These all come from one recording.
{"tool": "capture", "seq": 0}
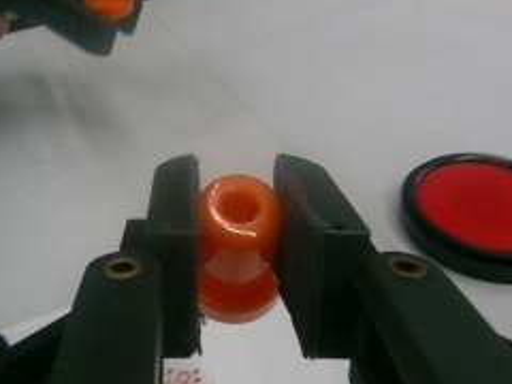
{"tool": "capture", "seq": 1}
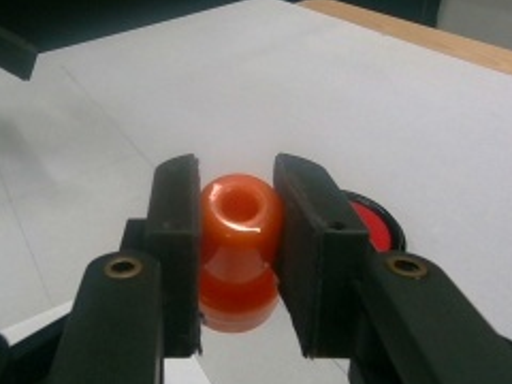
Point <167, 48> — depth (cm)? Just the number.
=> 46.5
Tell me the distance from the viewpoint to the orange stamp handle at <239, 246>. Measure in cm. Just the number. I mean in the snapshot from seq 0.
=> 9.0
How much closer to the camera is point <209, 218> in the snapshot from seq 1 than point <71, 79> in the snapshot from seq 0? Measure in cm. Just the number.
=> 25.3
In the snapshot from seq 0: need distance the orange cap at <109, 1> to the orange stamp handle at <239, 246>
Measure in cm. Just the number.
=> 20.0
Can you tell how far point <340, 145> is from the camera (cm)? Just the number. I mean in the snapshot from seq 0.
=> 27.1
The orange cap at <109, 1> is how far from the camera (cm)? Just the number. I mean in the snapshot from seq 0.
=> 23.7
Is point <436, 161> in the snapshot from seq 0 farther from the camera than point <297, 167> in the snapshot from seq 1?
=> Yes.
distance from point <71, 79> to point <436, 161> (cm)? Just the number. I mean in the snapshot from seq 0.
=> 26.6
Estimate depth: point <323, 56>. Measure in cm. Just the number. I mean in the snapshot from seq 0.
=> 35.0
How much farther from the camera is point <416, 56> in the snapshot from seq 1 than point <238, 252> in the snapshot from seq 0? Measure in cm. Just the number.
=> 34.5
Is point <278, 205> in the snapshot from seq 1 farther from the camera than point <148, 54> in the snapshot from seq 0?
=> No.
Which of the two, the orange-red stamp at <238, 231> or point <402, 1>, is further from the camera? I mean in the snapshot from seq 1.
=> point <402, 1>
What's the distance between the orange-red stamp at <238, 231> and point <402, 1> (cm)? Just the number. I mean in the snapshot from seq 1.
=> 146.8
